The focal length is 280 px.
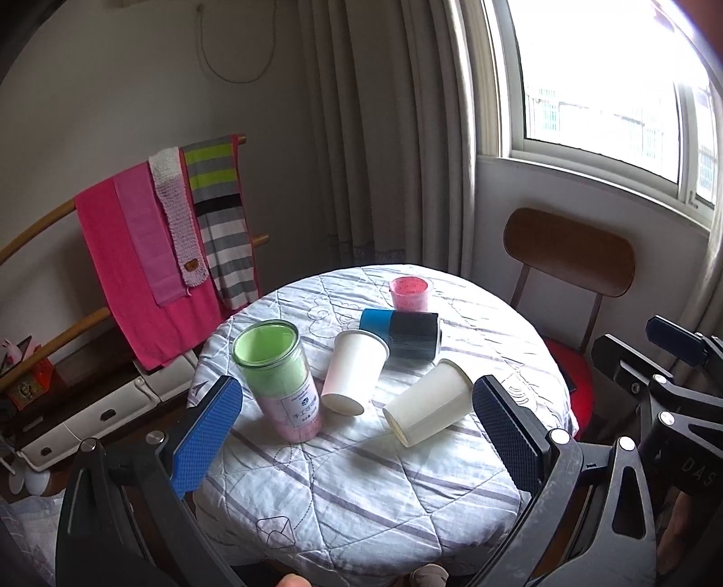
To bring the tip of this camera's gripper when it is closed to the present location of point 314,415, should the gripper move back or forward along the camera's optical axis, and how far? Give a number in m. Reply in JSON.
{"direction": "forward", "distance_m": 0.150}

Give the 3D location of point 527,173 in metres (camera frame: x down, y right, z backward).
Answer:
(-0.394, 0.544, -0.696)

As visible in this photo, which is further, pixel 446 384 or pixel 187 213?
pixel 187 213

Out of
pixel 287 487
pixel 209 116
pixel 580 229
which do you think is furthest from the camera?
pixel 209 116

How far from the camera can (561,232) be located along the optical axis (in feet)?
2.07

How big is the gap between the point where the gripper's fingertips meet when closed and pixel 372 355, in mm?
198

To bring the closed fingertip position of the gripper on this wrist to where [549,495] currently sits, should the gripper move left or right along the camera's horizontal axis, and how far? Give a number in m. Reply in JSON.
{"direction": "right", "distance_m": 0.047}

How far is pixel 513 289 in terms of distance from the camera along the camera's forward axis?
35.26 inches

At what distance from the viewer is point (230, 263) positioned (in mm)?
1063

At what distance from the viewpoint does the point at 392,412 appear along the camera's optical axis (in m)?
0.26

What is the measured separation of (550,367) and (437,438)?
8.23 inches

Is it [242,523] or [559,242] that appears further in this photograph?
[559,242]

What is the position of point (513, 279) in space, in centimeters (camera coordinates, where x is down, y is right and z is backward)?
(-6.7, 56.5, -88.4)

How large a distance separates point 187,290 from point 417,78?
1.15 metres

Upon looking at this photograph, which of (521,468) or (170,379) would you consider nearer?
(521,468)

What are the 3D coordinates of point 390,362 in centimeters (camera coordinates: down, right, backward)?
(8.9, 4.9, -37.8)

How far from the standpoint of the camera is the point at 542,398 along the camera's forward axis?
0.921 ft

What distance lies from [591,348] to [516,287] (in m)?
0.35

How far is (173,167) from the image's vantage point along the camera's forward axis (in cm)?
79.5

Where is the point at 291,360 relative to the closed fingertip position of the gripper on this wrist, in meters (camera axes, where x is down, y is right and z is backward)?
(0.019, -0.055, -0.103)

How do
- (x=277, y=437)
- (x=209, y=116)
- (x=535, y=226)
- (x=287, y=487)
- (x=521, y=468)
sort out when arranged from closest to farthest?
(x=521, y=468), (x=287, y=487), (x=277, y=437), (x=535, y=226), (x=209, y=116)

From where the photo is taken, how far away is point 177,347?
1.01 meters

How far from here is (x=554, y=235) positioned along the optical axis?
64.7 cm

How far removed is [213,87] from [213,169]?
0.54 m

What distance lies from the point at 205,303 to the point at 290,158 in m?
0.88

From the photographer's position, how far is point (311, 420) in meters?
0.28

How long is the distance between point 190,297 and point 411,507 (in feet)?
3.56
